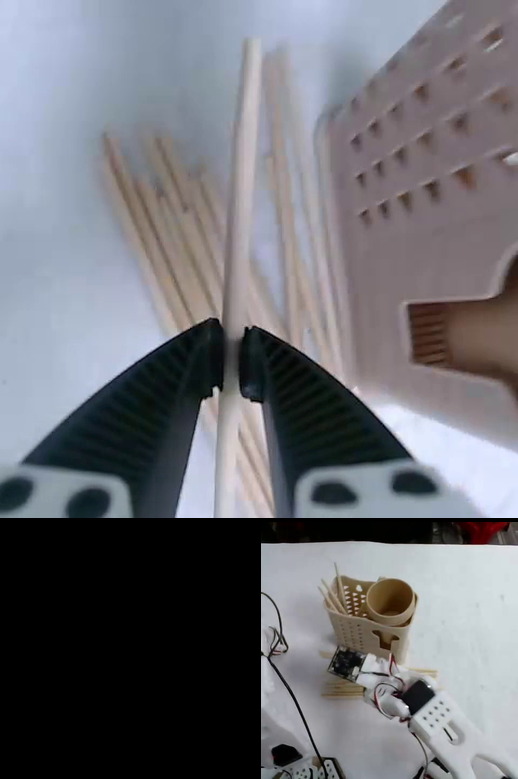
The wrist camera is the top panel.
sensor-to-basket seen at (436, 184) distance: 171 mm.
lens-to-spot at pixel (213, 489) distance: 222 mm.
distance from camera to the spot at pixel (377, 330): 216 mm.
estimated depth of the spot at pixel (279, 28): 249 mm.
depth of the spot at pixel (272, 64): 246 mm.
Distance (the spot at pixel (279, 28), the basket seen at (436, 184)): 130 mm.
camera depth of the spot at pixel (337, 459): 85 mm.
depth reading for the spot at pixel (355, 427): 94 mm.
